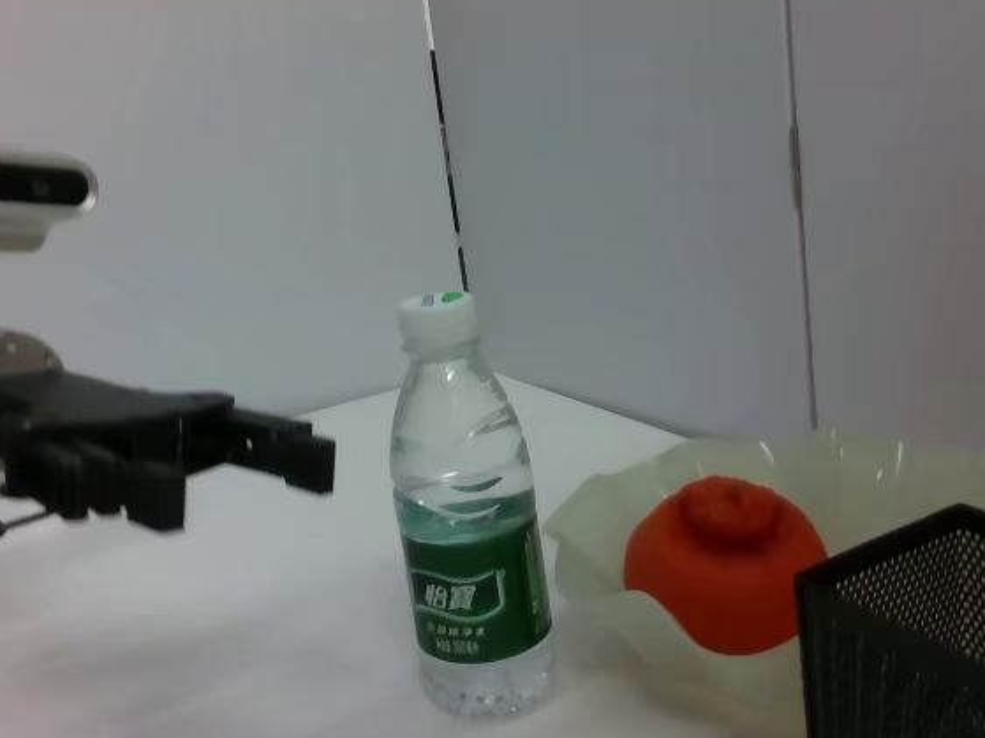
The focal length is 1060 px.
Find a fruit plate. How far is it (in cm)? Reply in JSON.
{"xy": [862, 487], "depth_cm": 53.7}
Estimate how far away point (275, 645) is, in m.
0.542
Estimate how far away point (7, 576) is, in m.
0.678
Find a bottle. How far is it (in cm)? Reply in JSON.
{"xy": [459, 448], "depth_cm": 43.0}
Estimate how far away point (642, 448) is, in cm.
73.6
